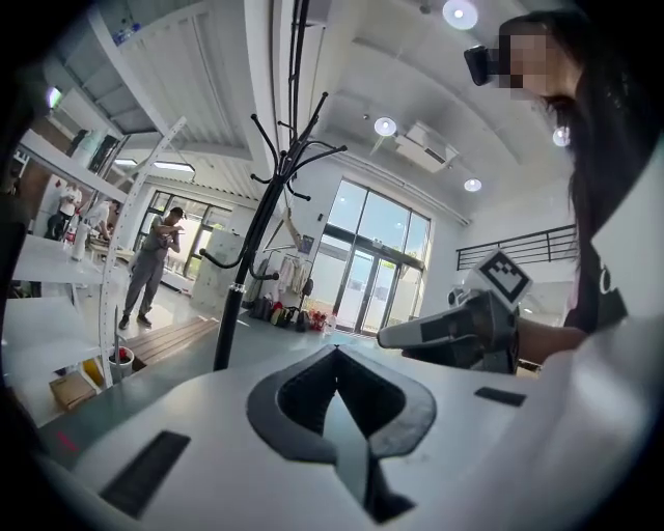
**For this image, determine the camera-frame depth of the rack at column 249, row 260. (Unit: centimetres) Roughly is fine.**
45 centimetres

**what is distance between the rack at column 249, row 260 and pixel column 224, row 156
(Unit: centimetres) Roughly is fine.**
266 centimetres

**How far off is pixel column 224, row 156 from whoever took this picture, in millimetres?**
1859 millimetres

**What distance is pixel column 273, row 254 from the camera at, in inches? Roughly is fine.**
138 inches

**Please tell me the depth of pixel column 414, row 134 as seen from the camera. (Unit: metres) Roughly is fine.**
2.94 metres

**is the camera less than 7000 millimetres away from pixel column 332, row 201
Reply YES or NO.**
YES

